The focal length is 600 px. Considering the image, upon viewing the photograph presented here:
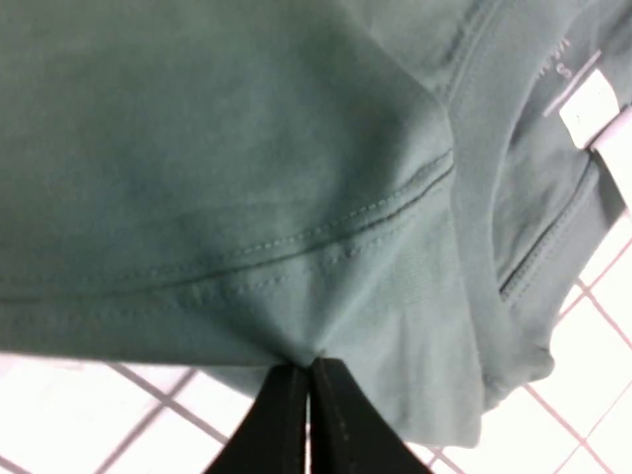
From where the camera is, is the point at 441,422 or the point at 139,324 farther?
the point at 441,422

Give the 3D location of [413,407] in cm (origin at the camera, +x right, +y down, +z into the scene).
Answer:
(3.0, 5.3, 18.8)

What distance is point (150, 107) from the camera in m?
0.153

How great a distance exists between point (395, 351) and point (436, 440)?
0.049m

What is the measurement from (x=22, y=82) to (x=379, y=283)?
10.4 cm

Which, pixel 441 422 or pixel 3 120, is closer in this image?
pixel 3 120

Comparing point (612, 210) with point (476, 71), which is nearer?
point (476, 71)

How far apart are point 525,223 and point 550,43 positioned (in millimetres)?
59

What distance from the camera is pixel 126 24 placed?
148 millimetres

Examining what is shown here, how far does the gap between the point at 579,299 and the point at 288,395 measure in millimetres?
170

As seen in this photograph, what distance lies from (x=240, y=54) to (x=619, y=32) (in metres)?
0.132

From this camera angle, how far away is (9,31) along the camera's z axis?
0.459ft

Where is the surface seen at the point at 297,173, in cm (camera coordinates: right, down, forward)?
(-0.5, -1.7, 16.2)

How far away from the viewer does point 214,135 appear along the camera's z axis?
159 mm

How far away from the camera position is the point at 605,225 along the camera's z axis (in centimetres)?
22.5

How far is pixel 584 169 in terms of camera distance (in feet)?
0.706

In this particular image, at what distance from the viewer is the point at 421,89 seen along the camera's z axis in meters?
0.169

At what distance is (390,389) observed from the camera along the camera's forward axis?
0.178 m

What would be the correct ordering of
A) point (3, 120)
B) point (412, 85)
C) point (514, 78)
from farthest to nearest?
point (514, 78)
point (412, 85)
point (3, 120)

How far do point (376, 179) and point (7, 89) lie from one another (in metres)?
0.095

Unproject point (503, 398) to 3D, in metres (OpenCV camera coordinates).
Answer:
(0.066, 0.057, 0.215)

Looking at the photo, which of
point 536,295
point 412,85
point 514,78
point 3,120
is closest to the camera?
point 3,120

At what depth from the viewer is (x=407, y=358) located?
17.8cm
